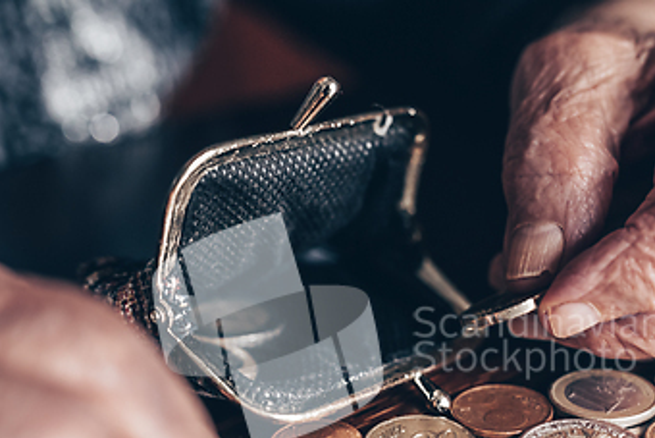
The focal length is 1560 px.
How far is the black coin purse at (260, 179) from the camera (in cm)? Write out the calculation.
Edges: (80, 268), (420, 238)
Real size ~ 7.4 cm
Size in pixels = sqrt((420 - 80)**2 + (268 - 238)**2) = 341 px
Depth = focal length * real size / size in pixels = 1560 * 7.4 / 341 = 33.9 cm
